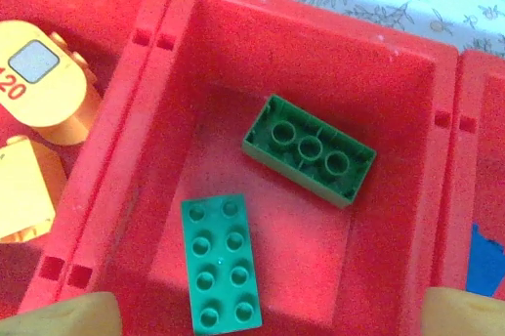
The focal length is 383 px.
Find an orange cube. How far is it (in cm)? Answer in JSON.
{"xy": [10, 188], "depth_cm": 16.9}
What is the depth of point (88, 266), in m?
0.123
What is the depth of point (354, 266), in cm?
19.0
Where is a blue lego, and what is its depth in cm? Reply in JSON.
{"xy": [486, 260], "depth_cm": 18.1}
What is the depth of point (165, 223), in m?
0.202
